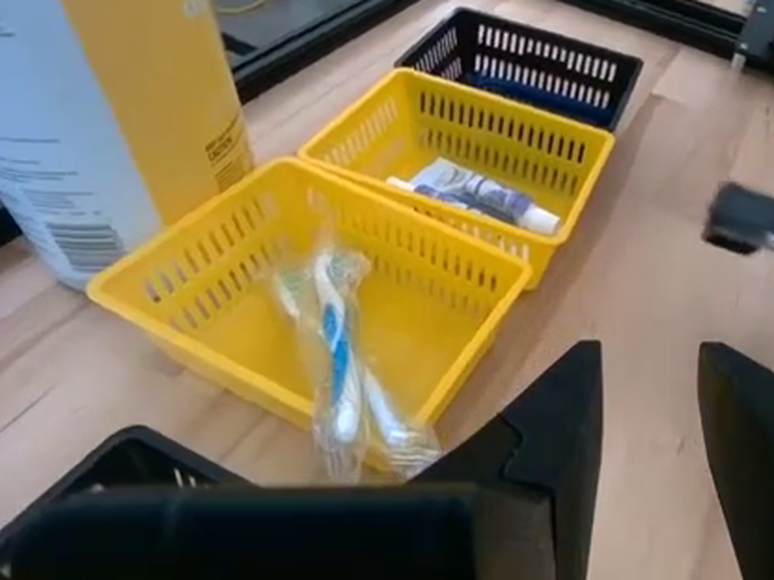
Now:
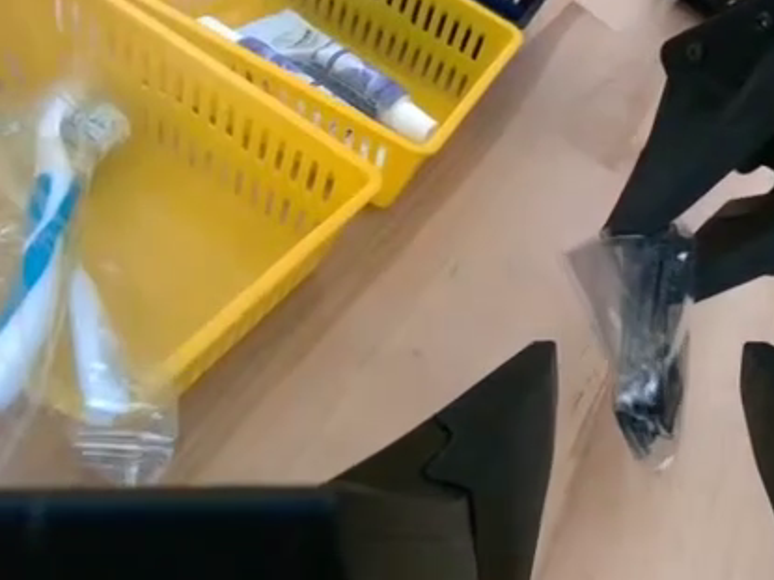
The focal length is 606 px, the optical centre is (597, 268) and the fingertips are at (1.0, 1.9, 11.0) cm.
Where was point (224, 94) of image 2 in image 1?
[416, 229]
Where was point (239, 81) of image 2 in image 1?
[424, 218]
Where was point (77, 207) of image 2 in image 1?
[350, 322]
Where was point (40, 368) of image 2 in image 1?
[360, 419]
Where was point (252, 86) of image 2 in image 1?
[432, 220]
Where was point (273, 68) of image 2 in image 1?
[440, 203]
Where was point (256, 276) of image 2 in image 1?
[459, 351]
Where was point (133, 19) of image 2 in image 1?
[354, 192]
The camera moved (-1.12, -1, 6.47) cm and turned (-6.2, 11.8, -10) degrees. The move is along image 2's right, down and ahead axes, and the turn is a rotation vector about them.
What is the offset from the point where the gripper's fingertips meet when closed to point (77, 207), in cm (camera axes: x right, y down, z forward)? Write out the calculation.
Same point in image 1: (350, 322)
Lens distortion: small
Corrected for the turn = (350, 322) rotated by (6.2, -11.8, 10) degrees = (189, 198)
Parallax in x = 189 - 77 = 112 px
Pixels from centre = 189 - 597 = -408 px
Depth = (focal length * move right - pixels from centre * move ahead) / parallax = (606 * (-1.12) - (-408) * 6.47) / 112 = (-678.72 - (-2639.76)) / 112 = 1961.04 / 112 = 17.5 cm
Right of the camera: about -15.3 cm
Down from the camera: about -1.8 cm
Offset = (right, down, depth) - fingertips = (-15.3, -1.8, 17.5) - (1.0, 1.9, 11.0) = (-16.3, -3.7, 6.5) cm
Between the fingers? no
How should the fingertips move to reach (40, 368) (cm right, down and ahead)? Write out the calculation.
Same point in image 1: (360, 419)
Lens distortion: small
Corrected for the turn = (360, 419) rotated by (6.2, -11.8, 10) degrees = (188, 306)
Parallax in x = 188 - 40 = 148 px
Pixels from centre = 188 - 597 = -409 px
Depth = (focal length * move right - pixels from centre * move ahead) / parallax = (606 * (-1.12) - (-409) * 6.47) / 148 = (-678.72 - (-2646.23)) / 148 = 1967.51 / 148 = 13.3 cm
Right of the camera: about -12.4 cm
Down from the camera: about 2.2 cm
Offset = (right, down, depth) - fingertips = (-12.4, 2.2, 13.3) - (1.0, 1.9, 11.0) = (-13.4, 0.3, 2.3) cm
Between the fingers? no
